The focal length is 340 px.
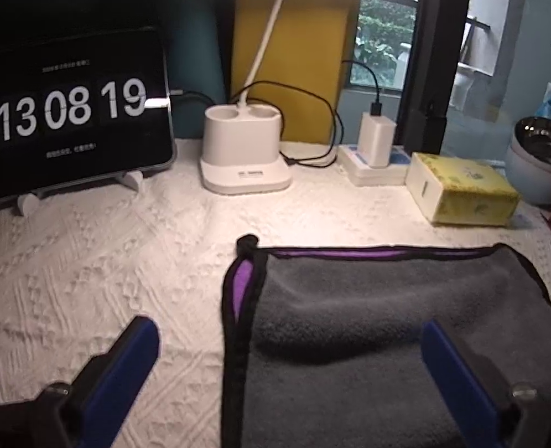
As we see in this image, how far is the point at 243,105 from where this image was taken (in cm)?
39.0

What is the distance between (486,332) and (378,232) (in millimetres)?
151

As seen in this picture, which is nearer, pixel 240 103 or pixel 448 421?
pixel 448 421

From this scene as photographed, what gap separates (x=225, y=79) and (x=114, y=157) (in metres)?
0.171

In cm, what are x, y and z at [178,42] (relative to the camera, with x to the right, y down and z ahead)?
(-11.9, -22.0, 35.7)

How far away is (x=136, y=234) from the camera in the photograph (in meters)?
0.295

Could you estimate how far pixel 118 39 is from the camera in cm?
33.4

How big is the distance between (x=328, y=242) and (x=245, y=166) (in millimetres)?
147

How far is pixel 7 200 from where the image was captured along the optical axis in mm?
315

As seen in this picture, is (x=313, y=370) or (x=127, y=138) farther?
(x=127, y=138)

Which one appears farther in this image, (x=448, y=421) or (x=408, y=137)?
(x=408, y=137)

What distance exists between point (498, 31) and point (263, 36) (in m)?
2.245

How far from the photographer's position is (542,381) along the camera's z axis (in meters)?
0.153

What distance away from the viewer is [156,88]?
36.4 cm

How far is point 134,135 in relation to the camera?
0.360 meters

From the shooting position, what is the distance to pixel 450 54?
484mm

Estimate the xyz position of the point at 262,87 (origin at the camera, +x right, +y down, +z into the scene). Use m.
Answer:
(-0.017, -0.166, 0.388)
